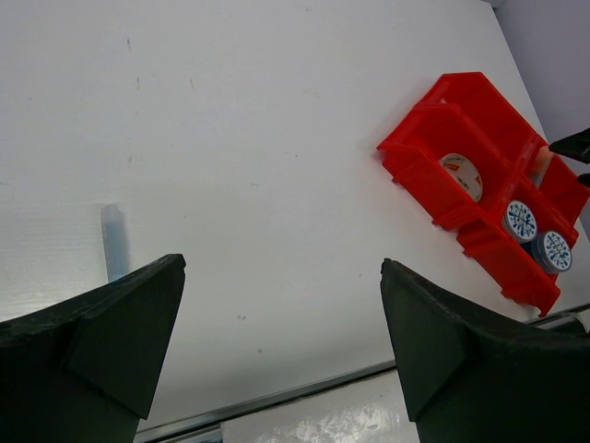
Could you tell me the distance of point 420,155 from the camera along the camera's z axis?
1.561 ft

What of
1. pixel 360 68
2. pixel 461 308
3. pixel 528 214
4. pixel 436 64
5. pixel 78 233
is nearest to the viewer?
pixel 461 308

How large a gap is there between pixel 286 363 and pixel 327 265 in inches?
5.00

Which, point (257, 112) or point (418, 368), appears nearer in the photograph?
point (418, 368)

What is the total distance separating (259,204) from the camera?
17.40 inches

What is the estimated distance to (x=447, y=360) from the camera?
8.3cm

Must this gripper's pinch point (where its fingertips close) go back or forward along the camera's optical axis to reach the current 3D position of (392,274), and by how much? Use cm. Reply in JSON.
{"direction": "back", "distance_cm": 1.9}

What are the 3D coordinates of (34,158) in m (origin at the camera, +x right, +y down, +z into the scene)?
(-0.261, -0.067, 0.358)

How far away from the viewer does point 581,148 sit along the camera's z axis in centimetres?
47.6

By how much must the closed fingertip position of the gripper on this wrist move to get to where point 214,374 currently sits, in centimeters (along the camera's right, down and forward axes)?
(-7.6, 13.4, 21.4)

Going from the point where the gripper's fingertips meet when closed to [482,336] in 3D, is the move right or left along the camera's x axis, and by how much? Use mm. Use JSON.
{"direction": "right", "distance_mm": 42}

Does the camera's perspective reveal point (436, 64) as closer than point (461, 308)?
No

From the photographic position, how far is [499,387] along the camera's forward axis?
63 mm

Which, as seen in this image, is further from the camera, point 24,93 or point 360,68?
point 360,68

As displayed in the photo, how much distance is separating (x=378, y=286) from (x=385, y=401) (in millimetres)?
137

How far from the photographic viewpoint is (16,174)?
347 millimetres

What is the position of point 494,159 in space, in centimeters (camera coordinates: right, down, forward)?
(29.7, -9.8, 53.6)

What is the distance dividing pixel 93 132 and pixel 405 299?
39.3 centimetres

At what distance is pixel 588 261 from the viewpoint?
67.8 centimetres

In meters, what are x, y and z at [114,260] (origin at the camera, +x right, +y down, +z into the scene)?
(-0.179, 0.036, 0.356)

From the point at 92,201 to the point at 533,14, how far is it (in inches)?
38.14

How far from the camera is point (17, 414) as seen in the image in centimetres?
6.5

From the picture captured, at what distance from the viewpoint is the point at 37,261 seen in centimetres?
33.3

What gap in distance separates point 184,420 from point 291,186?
285mm

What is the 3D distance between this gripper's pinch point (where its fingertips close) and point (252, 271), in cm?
26.8

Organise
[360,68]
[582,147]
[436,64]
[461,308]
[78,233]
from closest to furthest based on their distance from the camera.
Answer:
[461,308] < [78,233] < [582,147] < [360,68] < [436,64]

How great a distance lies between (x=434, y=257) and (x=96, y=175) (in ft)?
1.479
